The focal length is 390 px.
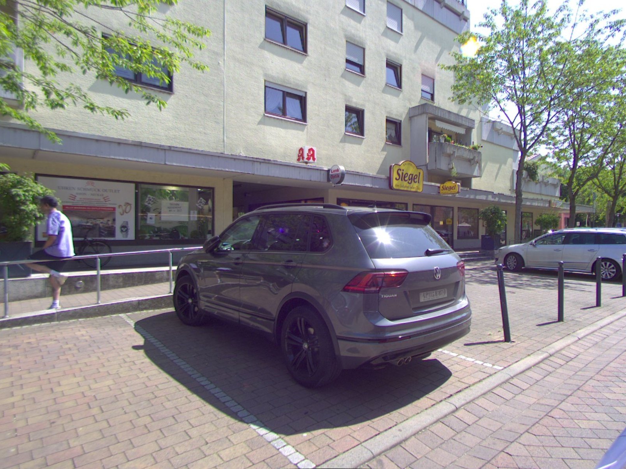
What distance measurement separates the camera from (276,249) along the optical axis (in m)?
4.04

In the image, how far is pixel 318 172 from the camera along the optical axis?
13.2 meters

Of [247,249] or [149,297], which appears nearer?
[247,249]

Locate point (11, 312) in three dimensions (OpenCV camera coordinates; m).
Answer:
(-4.71, 1.18, 6.34)

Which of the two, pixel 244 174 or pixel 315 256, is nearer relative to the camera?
pixel 315 256

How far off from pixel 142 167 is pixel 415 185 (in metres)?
10.4

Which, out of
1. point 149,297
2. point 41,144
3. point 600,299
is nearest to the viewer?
point 149,297

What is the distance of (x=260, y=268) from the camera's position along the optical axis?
4122mm

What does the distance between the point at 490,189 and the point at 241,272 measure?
1905 cm

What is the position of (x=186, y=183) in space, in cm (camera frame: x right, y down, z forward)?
(-402, -157, 1260)

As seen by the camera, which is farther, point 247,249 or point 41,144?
point 41,144

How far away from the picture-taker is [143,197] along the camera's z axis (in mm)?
12412

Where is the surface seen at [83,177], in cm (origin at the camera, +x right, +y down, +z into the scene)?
(-623, -151, 1091)

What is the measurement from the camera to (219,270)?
468 cm

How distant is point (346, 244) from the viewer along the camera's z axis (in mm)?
3376

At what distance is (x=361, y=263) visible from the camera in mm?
3217

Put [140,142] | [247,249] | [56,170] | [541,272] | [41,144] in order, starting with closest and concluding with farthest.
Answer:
[247,249], [41,144], [56,170], [140,142], [541,272]

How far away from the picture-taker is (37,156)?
9.70m

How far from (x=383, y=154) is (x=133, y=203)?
11.1m

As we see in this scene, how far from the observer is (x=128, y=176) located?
11.6 m

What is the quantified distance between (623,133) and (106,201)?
23.4 m

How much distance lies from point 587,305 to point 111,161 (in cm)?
1115

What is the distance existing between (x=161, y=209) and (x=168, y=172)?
1117 millimetres
